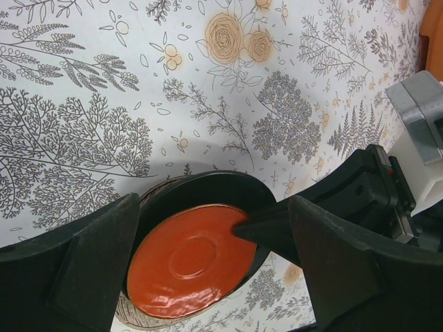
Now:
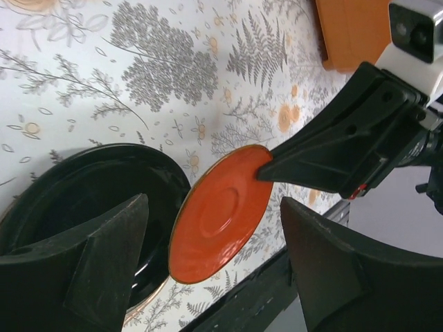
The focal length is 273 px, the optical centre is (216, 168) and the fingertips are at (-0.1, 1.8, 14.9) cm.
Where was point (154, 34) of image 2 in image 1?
[287, 99]
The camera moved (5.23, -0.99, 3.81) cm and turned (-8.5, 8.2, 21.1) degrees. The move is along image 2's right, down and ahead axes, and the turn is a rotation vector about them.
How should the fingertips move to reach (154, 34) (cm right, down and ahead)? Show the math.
In image 1: (287, 99)
Lens distortion: small
Without the rotation = (287, 99) rotated by (8.5, -8.2, -21.1) degrees = (212, 42)
Disparity in x = 212 - 154 = 58 px
Pixels from centre = 212 - 216 = -4 px
Depth = (focal length × move right - pixels from centre × move ahead) / disparity = (273 × 5.23 - (-4) × 3.81) / 58 = (1427.79 - (-15.24)) / 58 = 1443.03 / 58 = 24.9 cm
Right of the camera ≈ -5.7 cm
Down from the camera ≈ -12.4 cm
Offset = (right, down, depth) - fingertips = (-5.7, -12.4, 24.9) - (-0.1, 1.8, 14.9) = (-5.6, -14.2, 10.0) cm
Between the fingers? no
